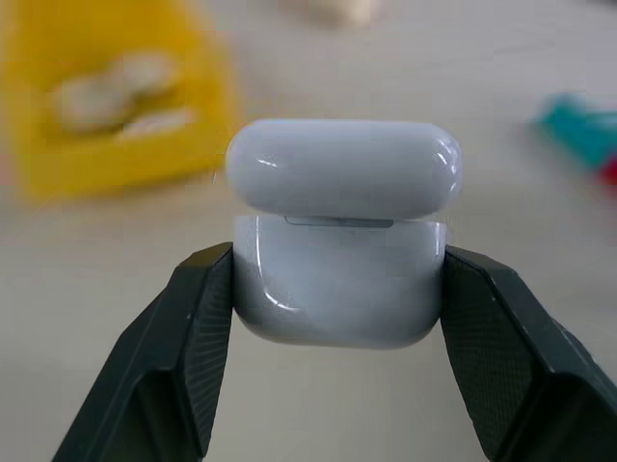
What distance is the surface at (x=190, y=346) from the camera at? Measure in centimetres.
6.2
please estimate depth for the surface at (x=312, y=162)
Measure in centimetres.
7.8
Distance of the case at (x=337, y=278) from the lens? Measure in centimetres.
8.5
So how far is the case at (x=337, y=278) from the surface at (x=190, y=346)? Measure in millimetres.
35
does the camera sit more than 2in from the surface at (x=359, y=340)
yes
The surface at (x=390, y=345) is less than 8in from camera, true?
yes
